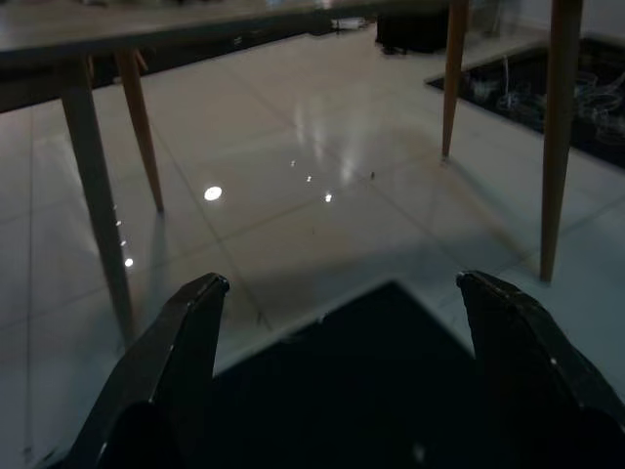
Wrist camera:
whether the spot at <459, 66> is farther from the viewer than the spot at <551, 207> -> Yes
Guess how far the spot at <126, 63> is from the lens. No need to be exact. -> Close to 917 millimeters.
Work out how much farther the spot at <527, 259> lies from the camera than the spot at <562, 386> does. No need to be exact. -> That's about 989 millimeters.
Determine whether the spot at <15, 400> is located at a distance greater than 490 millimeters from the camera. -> Yes
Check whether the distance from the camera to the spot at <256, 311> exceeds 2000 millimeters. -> No
